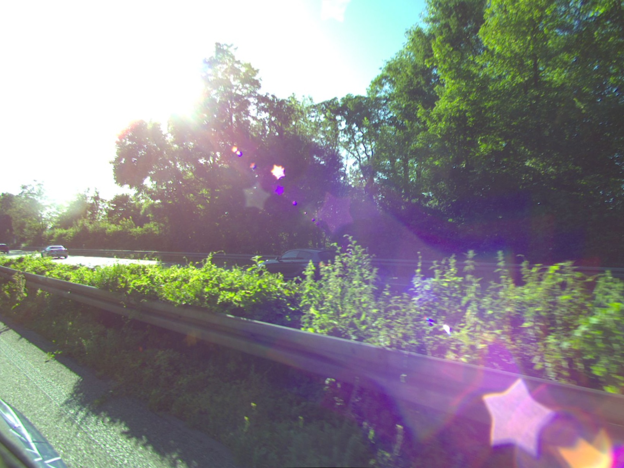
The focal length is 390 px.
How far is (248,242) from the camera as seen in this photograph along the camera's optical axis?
93.9ft

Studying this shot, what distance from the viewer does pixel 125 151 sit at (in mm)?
33902

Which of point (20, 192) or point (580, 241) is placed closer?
point (580, 241)

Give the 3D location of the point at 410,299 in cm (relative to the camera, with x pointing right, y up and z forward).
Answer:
(298, -194, 1170)

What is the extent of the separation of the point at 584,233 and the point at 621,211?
4.58 ft

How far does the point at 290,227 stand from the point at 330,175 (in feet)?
14.4

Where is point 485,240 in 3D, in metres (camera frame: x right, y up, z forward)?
(7.86, -0.31, 17.29)

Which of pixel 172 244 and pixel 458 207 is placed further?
pixel 172 244

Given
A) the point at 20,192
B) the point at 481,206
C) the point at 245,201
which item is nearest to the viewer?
the point at 481,206

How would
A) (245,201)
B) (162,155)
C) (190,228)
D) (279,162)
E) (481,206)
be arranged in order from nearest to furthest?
(481,206)
(279,162)
(245,201)
(162,155)
(190,228)

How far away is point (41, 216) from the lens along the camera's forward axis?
77.2 m

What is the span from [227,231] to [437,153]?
18.2m

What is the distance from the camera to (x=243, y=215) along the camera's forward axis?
30.7 metres

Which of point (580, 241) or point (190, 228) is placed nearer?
point (580, 241)

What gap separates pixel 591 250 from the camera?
14356 mm

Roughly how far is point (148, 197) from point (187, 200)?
6.19 m

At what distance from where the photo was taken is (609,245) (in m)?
14.1

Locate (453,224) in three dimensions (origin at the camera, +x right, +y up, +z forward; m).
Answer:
(6.66, 0.41, 18.02)

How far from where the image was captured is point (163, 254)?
38.2 m

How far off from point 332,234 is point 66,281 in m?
18.9

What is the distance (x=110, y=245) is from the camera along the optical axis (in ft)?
158

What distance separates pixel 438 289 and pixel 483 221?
4.88m

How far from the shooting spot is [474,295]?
1226 cm
